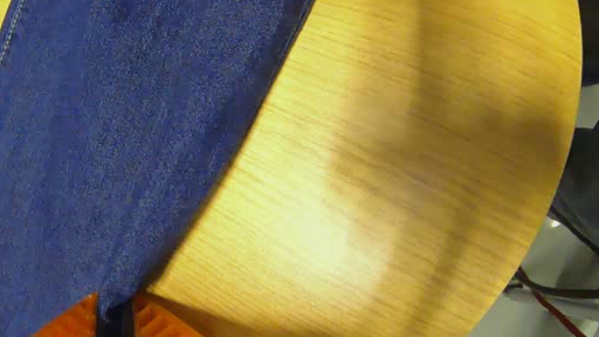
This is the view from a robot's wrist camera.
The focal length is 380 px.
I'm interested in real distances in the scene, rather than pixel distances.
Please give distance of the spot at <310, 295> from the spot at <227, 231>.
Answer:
around 1.5 inches
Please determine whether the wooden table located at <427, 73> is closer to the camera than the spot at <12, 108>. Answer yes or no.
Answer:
yes
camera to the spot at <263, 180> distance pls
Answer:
around 5.0 inches
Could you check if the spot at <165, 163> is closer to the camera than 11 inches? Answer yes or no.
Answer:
yes
